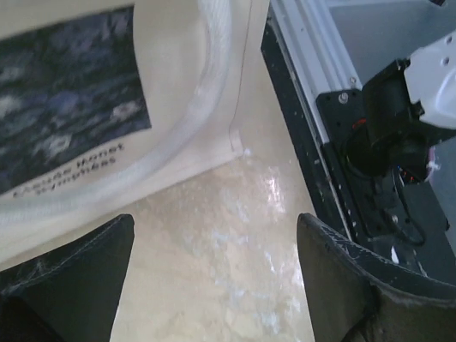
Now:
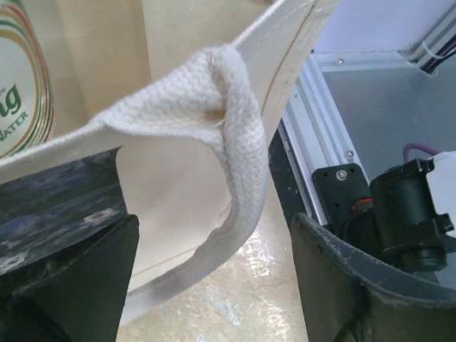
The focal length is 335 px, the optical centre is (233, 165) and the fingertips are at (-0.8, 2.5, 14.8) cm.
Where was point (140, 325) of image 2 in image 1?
[162, 217]
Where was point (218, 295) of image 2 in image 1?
[229, 198]
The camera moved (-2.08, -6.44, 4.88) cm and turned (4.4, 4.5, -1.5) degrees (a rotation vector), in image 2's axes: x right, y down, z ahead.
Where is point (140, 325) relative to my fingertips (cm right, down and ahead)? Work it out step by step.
In image 1: (162, 217)
Lens distortion: small
With the camera's turn undone = (162, 217) rotated by (-4.4, -4.5, 1.5) degrees = (131, 243)
Parallax in y = 243 - 325 = -82 px
Pixels from centre = 243 - 165 = 78 px
Depth = (focal length * move down - pixels from centre * move ahead) / parallax = (335 * (-6.44) - 78 * 4.88) / (-82) = (-2157.4 - 380.64) / (-82) = -2538.04 / (-82) = 31.0 cm
Right of the camera = (x - centre x) * depth / focal length = (140 - 233) * 31.0 / 335 = -8.6 cm
Down from the camera = (y - centre y) * depth / focal length = (325 - 165) * 31.0 / 335 = 14.8 cm
Offset = (right, down, depth) - fingertips = (-8.6, 14.8, 31.0) - (-0.8, 2.5, 14.8) = (-7.8, 12.3, 16.2) cm
Between the fingers? no
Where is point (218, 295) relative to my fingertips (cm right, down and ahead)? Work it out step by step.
In image 1: (229, 198)
Lens distortion: small
With the camera's turn undone = (229, 198) rotated by (-4.4, -4.5, 1.5) degrees = (201, 224)
Parallax in y = 224 - 295 = -71 px
Pixels from centre = 224 - 165 = 59 px
Depth = (focal length * move down - pixels from centre * move ahead) / parallax = (335 * (-6.44) - 59 * 4.88) / (-71) = (-2157.4 - 287.92) / (-71) = -2445.32 / (-71) = 34.4 cm
Right of the camera = (x - centre x) * depth / focal length = (218 - 233) * 34.4 / 335 = -1.5 cm
Down from the camera = (y - centre y) * depth / focal length = (295 - 165) * 34.4 / 335 = 13.3 cm
Offset = (right, down, depth) - fingertips = (-1.5, 13.3, 34.4) - (-0.8, 2.5, 14.8) = (-0.7, 10.8, 19.6) cm
Between the fingers? no
